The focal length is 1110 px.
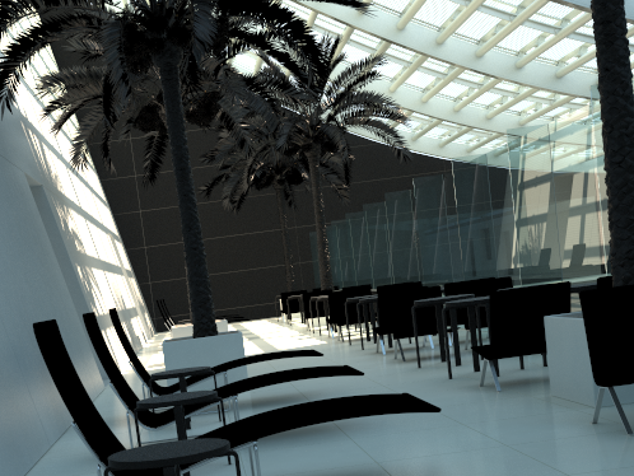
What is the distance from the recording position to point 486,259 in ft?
55.3

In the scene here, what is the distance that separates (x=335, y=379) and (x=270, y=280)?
2618cm

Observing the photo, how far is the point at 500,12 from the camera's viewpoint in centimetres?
2407

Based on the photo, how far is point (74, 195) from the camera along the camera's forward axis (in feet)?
78.4

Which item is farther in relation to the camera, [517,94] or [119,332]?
[517,94]

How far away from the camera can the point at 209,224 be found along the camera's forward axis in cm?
3876

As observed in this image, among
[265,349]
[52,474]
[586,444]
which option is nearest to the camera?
[586,444]

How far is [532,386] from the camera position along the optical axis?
995 cm

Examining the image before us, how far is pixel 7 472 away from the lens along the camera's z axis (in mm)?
7475

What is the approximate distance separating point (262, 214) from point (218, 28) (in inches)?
984

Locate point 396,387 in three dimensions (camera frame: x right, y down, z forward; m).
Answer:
(0.80, 1.50, 11.18)

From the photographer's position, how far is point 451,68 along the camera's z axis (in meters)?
30.1

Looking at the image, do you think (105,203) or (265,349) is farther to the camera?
(105,203)

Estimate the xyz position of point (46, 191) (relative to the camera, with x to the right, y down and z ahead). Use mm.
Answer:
(-4380, -763, 18022)

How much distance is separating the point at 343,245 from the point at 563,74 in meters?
7.41

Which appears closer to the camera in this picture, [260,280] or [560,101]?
[560,101]

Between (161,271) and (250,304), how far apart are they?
130 inches

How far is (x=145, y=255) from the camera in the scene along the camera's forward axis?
38.5 metres

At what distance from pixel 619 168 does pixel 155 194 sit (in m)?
30.8

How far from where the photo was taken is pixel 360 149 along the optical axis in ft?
129

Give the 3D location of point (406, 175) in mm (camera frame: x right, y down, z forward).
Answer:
(3032, -2077, 39611)

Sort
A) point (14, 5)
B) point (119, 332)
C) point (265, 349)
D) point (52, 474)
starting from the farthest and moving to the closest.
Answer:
1. point (265, 349)
2. point (14, 5)
3. point (119, 332)
4. point (52, 474)

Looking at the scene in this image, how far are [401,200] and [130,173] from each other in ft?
59.0
